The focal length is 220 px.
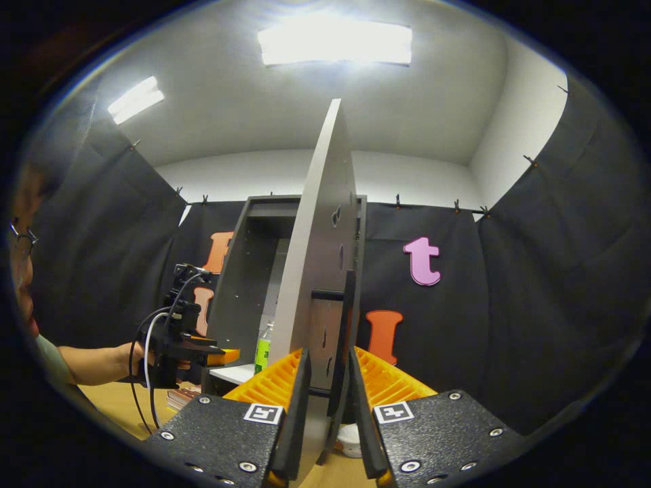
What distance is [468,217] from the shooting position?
2.709 feet

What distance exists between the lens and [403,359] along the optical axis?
566 millimetres

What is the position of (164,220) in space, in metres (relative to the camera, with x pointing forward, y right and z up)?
(0.909, -0.847, 0.146)

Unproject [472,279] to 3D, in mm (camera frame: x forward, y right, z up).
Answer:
(673, 556, -148)

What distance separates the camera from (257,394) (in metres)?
0.073

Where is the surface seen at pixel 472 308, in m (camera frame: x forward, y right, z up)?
(0.618, 0.526, -0.256)

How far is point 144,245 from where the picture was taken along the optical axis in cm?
78.9

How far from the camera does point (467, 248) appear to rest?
29.25 inches

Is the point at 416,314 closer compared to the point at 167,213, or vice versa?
the point at 416,314

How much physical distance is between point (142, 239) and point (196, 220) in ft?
1.045

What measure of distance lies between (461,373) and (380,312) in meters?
0.401

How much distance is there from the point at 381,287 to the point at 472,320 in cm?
37.3

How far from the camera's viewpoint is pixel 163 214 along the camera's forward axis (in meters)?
0.913

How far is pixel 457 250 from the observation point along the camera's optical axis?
0.743 metres

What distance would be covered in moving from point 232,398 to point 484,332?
82.3 cm

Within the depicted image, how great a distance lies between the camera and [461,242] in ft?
2.490

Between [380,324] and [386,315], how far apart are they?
3.8cm

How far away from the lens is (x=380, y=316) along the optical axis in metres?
0.639

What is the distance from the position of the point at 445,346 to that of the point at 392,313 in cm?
23.9
